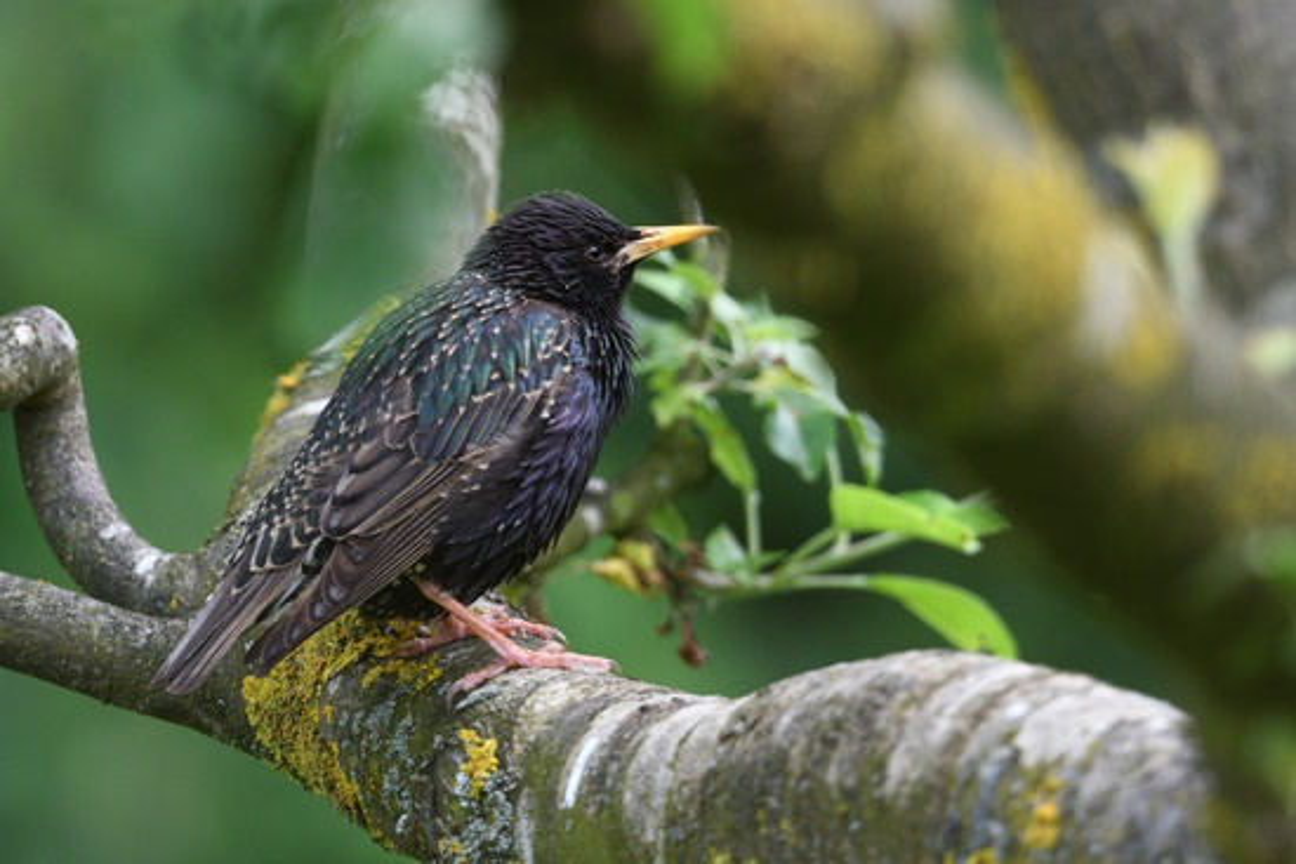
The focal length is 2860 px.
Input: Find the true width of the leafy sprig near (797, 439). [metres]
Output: The breadth of the leafy sprig near (797, 439) is about 0.081 m.
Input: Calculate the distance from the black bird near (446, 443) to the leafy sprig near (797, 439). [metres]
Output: The distance from the black bird near (446, 443) to the leafy sprig near (797, 439) is 0.099 m.
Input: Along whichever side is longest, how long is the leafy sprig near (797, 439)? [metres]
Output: Based on the photo, the length of the leafy sprig near (797, 439) is estimated at 0.142 m.
